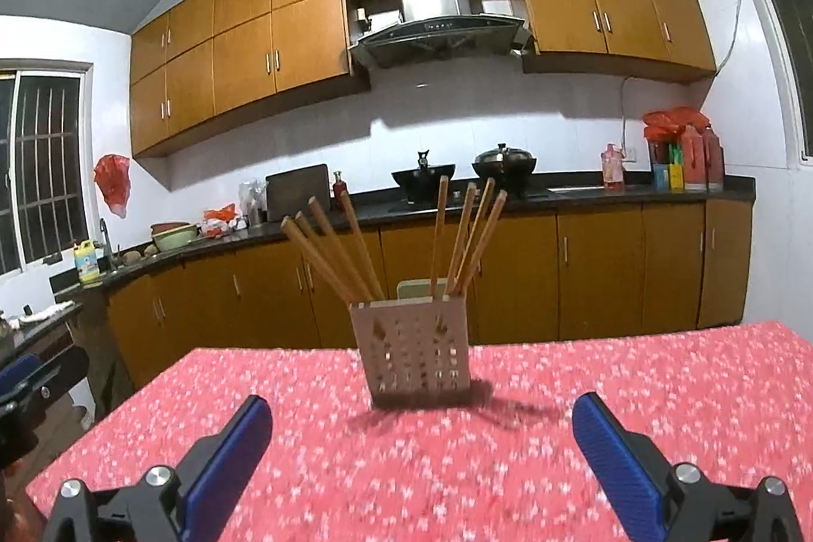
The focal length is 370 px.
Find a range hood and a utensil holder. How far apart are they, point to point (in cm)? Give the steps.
Range hood: at (439, 27), depth ≈ 134.9 cm
Utensil holder: at (413, 342), depth ≈ 41.7 cm
Gap in the image plane ≈ 130.6 cm
Depth gap = 134.9 - 41.7 = 93.2 cm
Total distance = √(gap in the image plane² + depth gap²) = √(130.6² + 93.2²) = 160.4 cm
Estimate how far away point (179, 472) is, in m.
0.065
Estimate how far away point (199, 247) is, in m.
1.699
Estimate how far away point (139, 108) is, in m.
1.624
